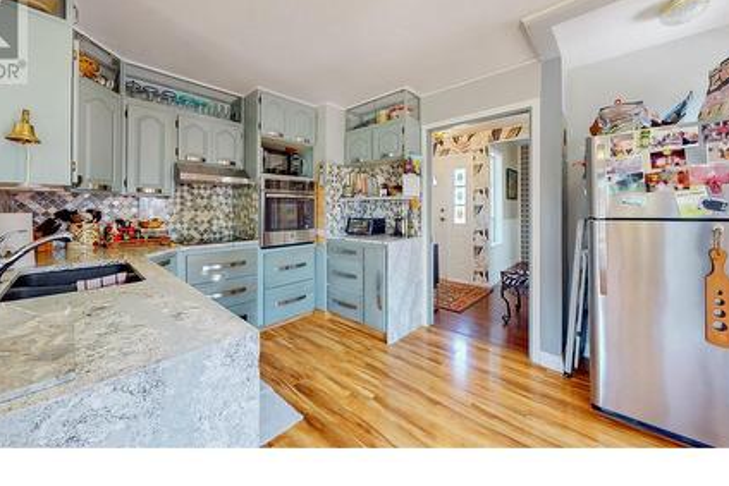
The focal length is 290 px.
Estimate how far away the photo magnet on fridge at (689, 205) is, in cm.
134.9
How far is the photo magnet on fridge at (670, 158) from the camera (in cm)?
140.0
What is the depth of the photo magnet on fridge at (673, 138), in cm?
139.0
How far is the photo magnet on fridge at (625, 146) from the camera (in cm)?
150.7
